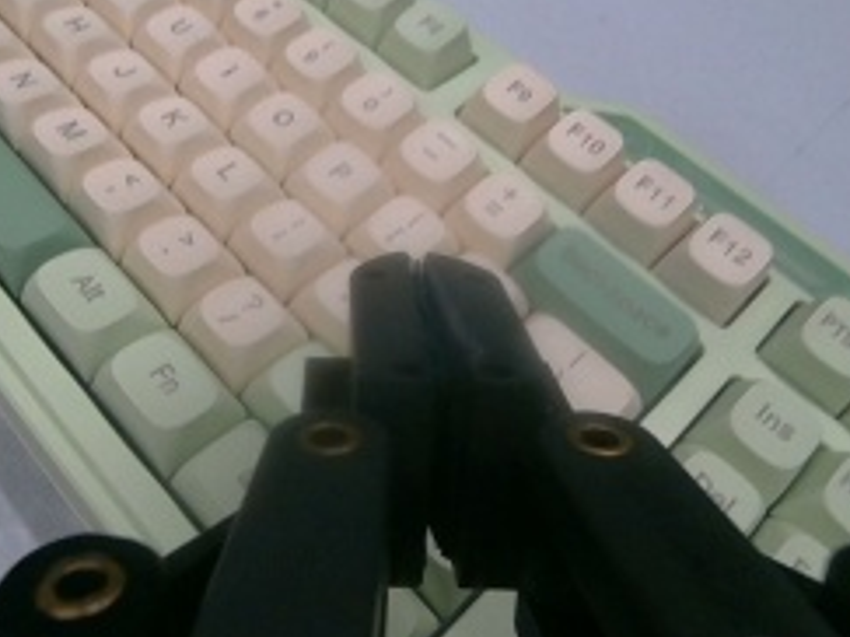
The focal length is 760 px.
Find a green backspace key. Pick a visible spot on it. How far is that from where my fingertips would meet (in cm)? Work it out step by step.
Where the fingertips would meet: at (415, 341), depth ~ 11.2 cm
Green backspace key: at (606, 302), depth ~ 14.6 cm
Ahead = object depth - fingertip depth = 14.6 - 11.2 = 3.4 cm
Right of the fingertips ~ 3.9 cm
Down from the fingertips ~ -0.5 cm
Distance = sqrt(ahead**2 + right**2 + down**2) = sqrt(3.4**2 + 3.9**2 + (-0.5)**2) = 5.2 cm
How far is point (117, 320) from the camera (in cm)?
13.4
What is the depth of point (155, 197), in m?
0.15
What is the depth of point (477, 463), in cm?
7.7
